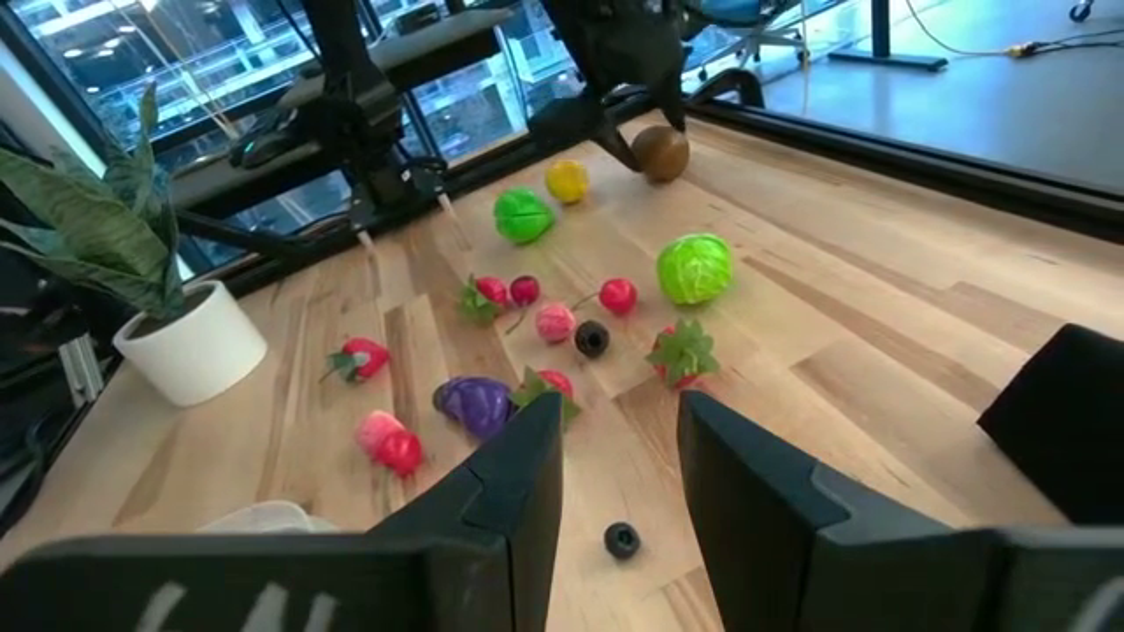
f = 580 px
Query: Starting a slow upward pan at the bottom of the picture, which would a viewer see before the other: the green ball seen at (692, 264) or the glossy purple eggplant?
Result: the glossy purple eggplant
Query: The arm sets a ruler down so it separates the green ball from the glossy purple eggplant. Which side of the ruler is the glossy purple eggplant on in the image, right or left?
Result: left
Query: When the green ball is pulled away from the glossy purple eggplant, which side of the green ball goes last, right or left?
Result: left
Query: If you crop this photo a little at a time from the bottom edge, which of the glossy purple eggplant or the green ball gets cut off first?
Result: the glossy purple eggplant
